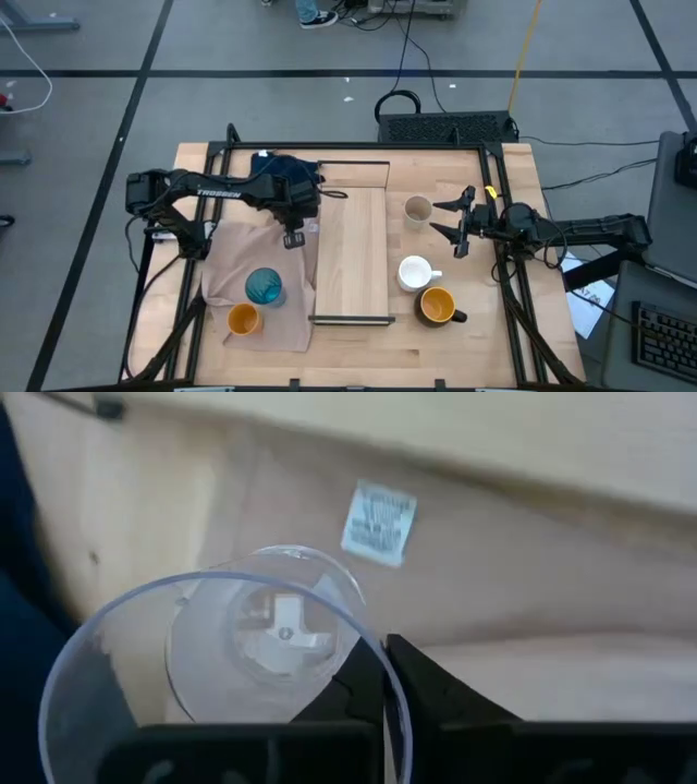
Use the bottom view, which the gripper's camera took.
Before I do anything, I need to know how wide the white label at (379, 522) is. Use cm. Number only. 2.6
How far is the white label at (379, 522) from me, looking through this camera? Use cm. Number only. 14.6
